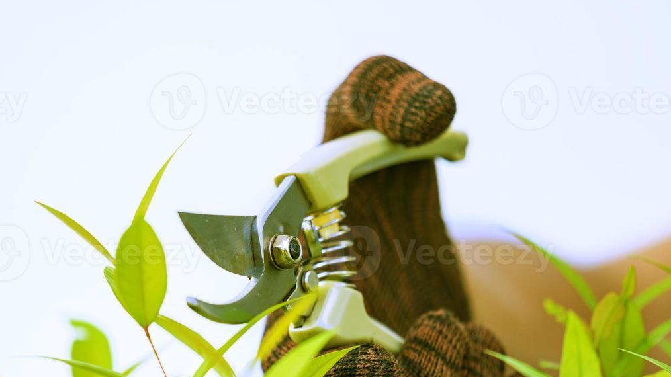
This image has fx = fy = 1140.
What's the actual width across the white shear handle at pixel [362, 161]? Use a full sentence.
Edge to edge, the white shear handle at pixel [362, 161] spans 1.7 cm.
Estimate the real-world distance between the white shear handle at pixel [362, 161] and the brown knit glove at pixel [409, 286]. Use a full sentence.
In the real scene, the white shear handle at pixel [362, 161] and the brown knit glove at pixel [409, 286] are separated by 7.4 cm, point to point.
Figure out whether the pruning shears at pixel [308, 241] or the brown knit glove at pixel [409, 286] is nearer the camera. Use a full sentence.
Of the brown knit glove at pixel [409, 286] and the pruning shears at pixel [308, 241], the shallower in depth is the pruning shears.
